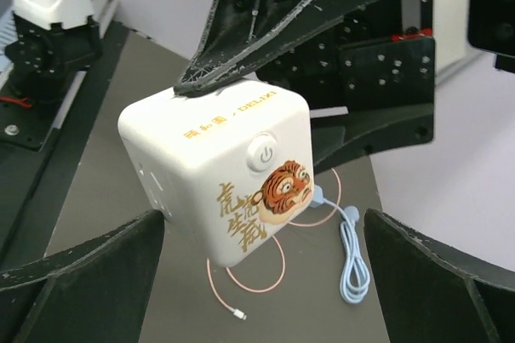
How distant is the power button at (261,150) from the gripper fingertips?
[A] 0.050 meters
[B] 0.097 meters
[C] 0.025 meters
[D] 0.190 meters
A
